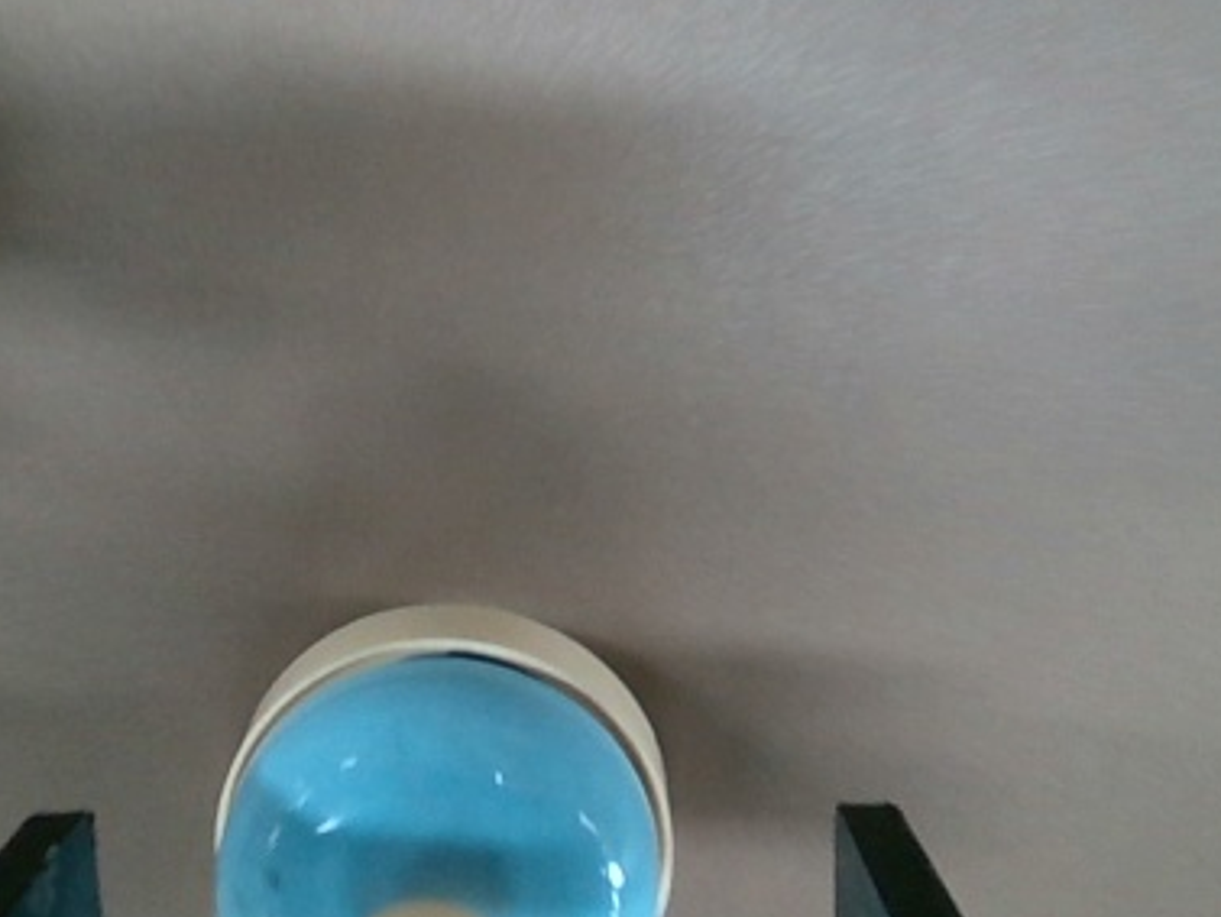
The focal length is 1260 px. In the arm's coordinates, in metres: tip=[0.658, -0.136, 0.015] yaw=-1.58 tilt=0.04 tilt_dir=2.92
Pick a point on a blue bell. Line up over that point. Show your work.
Blue bell: at (442, 853)
Going straight down, the gripper lands at: (465, 831)
Error right in the image ≈ -0.002 m
Error up in the image ≈ 0.008 m
Image right, in the arm's axes = (cos(yaw), sin(yaw)) = (cos(-1.58), sin(-1.58)) = (-0.009, -1.000)
Image up, in the arm's axes = (-sin(yaw), cos(yaw)) = (1.000, -0.009)
Move = error right × image right + error up × image up = -0.002 × (-0.009, -1.000) + 0.008 × (1.000, -0.009) = (0.008, 0.002) m
New position = tip + move = (0.658, -0.136) + (0.008, 0.002) = (0.666, -0.134) m
Length of the move = √(0.008² + 0.002²) = 0.008 m
Already lined up (within 0.02 m)? 0.008 < 0.02, so yes
